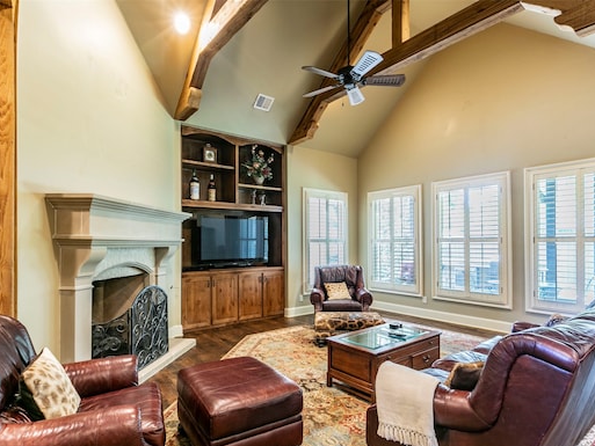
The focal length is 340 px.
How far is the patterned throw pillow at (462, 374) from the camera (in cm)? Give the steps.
Edge pixels: (445, 384), (484, 363)
Actual span ≈ 21.7 cm
Span in the image = √((484 − 445)² + (384 − 363)²) = 44 px
Distance from the camera = focal length × actual span ÷ span in the image = 340 × 21.7 ÷ 44 = 167.7 cm
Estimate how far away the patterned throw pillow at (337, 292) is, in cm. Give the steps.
Edge pixels: (326, 291), (349, 290)
Actual span ≈ 35.3 cm
Span in the image = √((349 − 326)² + (291 − 290)²) = 23 px
Distance from the camera = focal length × actual span ÷ span in the image = 340 × 35.3 ÷ 23 = 521.8 cm
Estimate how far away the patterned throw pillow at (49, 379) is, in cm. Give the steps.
Edge pixels: (37, 355), (76, 413)
Actual span ≈ 31.7 cm
Span in the image = √((76 − 37)² + (413 − 355)²) = 70 px
Distance from the camera = focal length × actual span ÷ span in the image = 340 × 31.7 ÷ 70 = 154.0 cm
